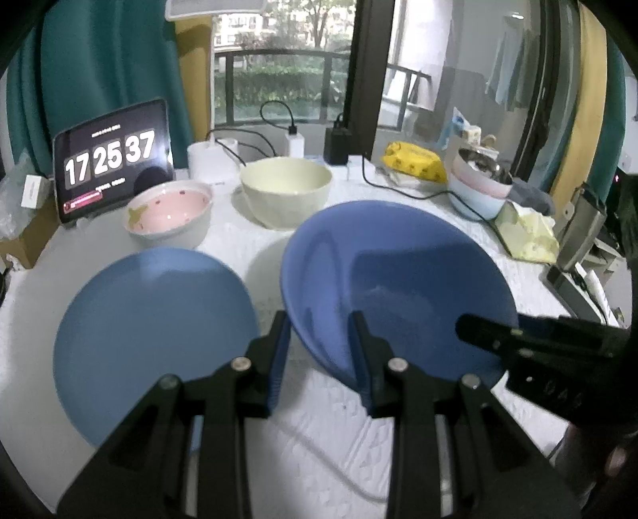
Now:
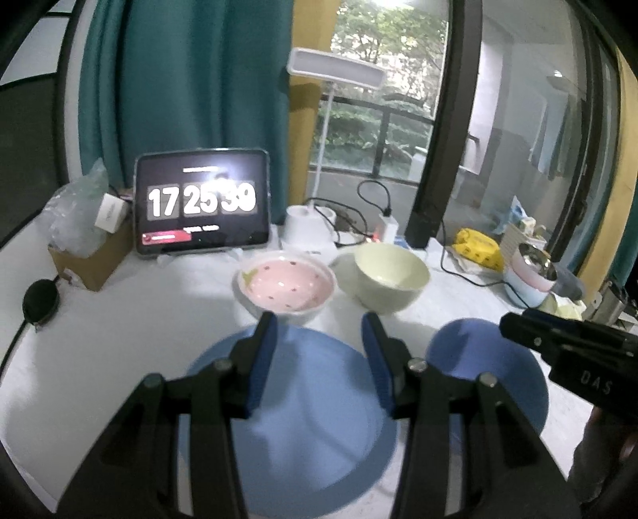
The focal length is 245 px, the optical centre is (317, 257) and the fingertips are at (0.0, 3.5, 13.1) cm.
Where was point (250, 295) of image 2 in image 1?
[138, 230]
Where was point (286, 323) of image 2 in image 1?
[158, 245]
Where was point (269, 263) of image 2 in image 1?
[159, 197]
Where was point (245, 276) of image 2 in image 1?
[131, 212]
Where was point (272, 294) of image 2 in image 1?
[165, 227]
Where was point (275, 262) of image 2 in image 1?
[165, 195]
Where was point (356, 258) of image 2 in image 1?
[243, 174]
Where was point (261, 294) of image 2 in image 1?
[151, 229]
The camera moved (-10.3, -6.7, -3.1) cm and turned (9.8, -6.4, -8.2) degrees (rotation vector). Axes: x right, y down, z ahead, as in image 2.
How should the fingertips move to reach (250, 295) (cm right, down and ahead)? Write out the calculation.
Same point in image 1: (138, 230)
Lens distortion: too large to triangulate
Depth ≈ 27.7 cm
Right of the camera ≈ -7.8 cm
Down from the camera ≈ 4.5 cm
From the fingertips = (right, down, depth) − fingertips = (-7.8, 4.5, 27.7) − (0.0, 3.5, 13.1) = (-7.8, 1.0, 14.6) cm
Would the fingertips close on that exact spot? no
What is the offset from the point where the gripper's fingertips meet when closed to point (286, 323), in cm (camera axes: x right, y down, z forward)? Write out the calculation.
Same point in image 1: (158, 245)
Lens distortion: too large to triangulate
Depth ≈ 25.9 cm
Right of the camera = (x − centre x) × depth / focal length = (286 − 317) × 25.9 / 245 = -3.3 cm
Down from the camera = (y − centre y) × depth / focal length = (323 − 257) × 25.9 / 245 = 7.0 cm
From the fingertips = (right, down, depth) − fingertips = (-3.3, 7.0, 25.9) − (0.0, 3.5, 13.1) = (-3.3, 3.5, 12.8) cm
Would the fingertips close on that exact spot? no
